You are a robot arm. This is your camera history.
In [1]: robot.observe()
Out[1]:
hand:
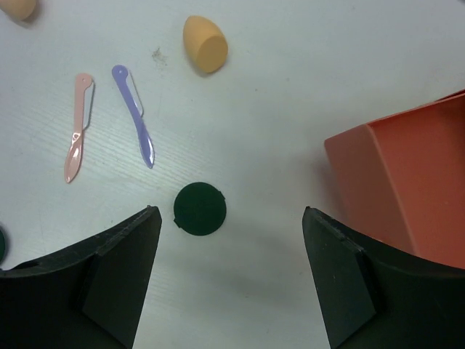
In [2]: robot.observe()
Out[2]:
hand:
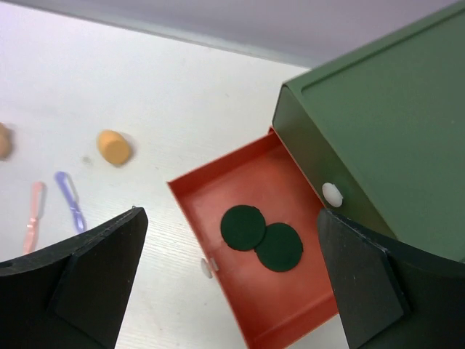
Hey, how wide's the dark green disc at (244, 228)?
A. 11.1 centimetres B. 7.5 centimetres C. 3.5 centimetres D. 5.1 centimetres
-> D
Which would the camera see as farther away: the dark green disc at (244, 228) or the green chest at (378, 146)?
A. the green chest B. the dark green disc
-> B
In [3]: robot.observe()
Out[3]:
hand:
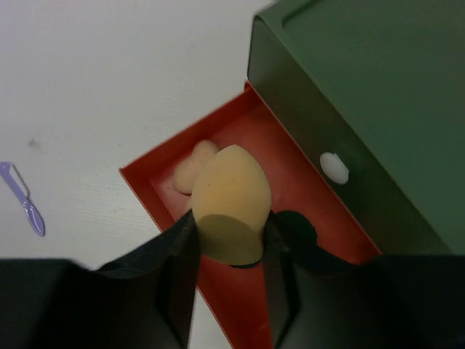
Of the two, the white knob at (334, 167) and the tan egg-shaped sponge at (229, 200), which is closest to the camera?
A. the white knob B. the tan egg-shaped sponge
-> B
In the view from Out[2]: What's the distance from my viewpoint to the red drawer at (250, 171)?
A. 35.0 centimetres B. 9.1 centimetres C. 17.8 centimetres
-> A
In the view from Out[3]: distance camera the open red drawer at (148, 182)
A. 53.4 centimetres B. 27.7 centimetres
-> B
